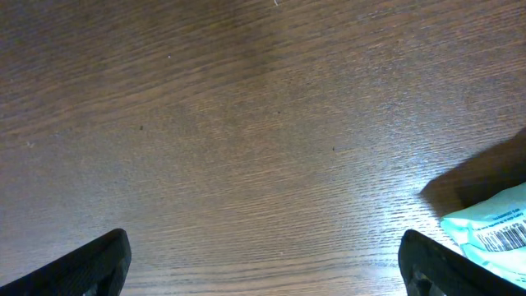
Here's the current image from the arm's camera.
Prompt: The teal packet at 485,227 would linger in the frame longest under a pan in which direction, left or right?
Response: right

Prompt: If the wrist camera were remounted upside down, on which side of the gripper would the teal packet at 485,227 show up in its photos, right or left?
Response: left

